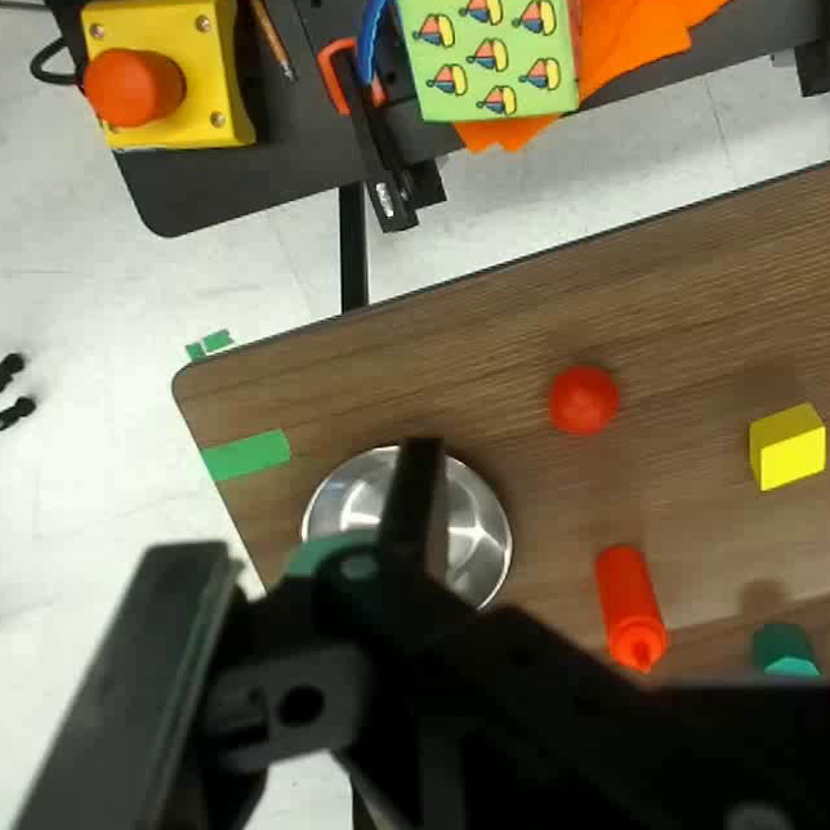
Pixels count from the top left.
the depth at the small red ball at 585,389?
57.7 cm.
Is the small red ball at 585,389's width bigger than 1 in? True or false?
True.
